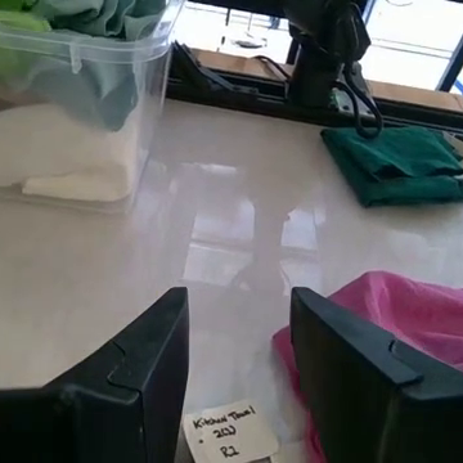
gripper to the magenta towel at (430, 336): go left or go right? right
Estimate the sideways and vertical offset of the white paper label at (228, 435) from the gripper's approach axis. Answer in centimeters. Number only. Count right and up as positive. (0.3, -13.3)
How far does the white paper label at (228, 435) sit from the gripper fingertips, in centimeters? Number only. 15.6
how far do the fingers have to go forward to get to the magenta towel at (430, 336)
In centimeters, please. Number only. 10.0
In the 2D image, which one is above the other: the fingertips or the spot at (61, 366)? the fingertips
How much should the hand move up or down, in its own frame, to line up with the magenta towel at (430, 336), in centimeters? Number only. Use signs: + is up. -8.0
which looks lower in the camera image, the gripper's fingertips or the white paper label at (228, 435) the white paper label at (228, 435)
